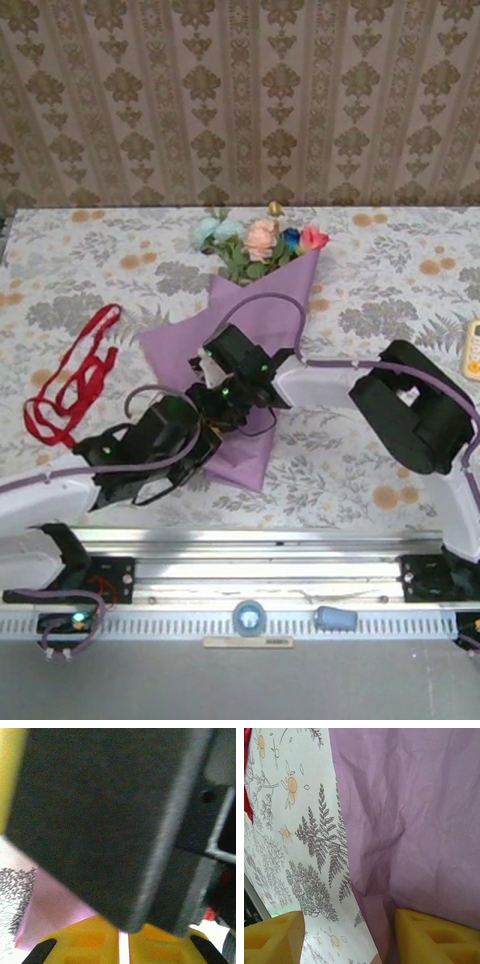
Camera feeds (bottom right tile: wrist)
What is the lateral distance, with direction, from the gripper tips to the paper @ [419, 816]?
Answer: 26 millimetres to the right
